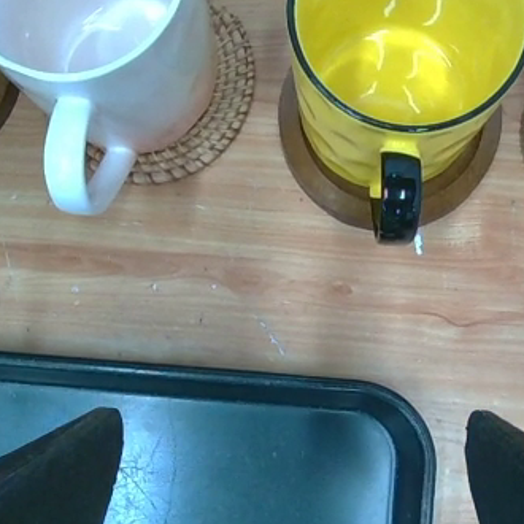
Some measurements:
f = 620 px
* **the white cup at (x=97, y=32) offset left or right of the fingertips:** Left 100 millimetres
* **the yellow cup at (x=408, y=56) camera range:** 293 millimetres
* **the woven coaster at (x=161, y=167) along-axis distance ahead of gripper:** 183 millimetres
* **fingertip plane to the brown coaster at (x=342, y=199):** 168 millimetres
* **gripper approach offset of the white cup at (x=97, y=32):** 226 millimetres
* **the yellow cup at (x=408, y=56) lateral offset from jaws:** Right 50 millimetres
